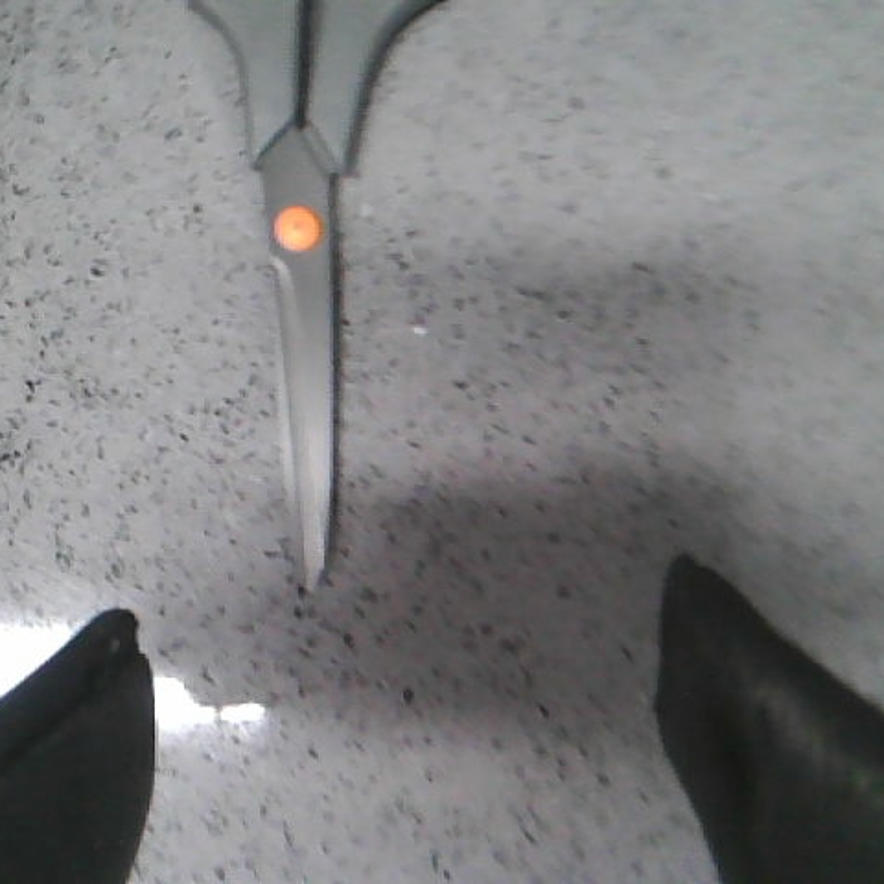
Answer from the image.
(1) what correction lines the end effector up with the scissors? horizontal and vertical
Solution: Left by 0.9 in and up by 3.0 in
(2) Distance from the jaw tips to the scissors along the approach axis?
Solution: About 5.2 in
